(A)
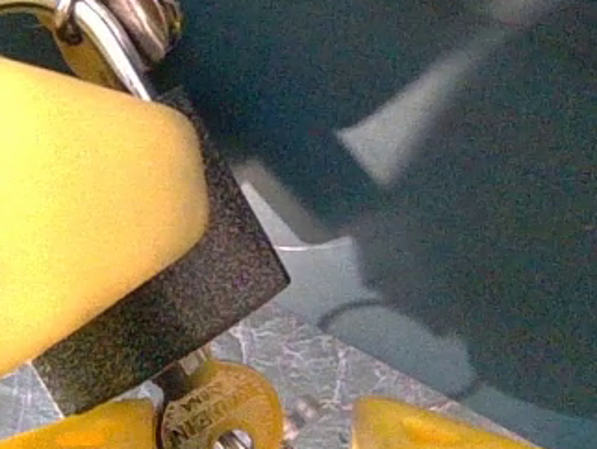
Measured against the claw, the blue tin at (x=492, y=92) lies right.
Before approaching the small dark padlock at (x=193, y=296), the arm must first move 0.8 centimetres to the left and 1.7 centimetres up.
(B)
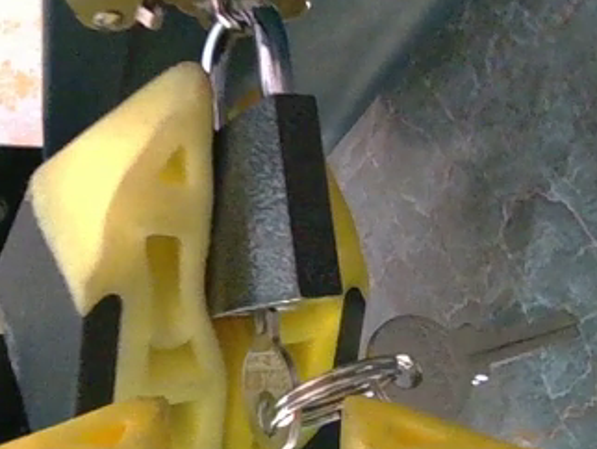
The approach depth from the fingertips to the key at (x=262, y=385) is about 1.9 centimetres.
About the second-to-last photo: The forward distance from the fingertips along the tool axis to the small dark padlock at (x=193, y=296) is 0.6 centimetres.
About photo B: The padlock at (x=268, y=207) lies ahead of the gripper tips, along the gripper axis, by 2.2 centimetres.
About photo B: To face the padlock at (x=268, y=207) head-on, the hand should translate 0.1 centimetres to the right and 2.1 centimetres up.
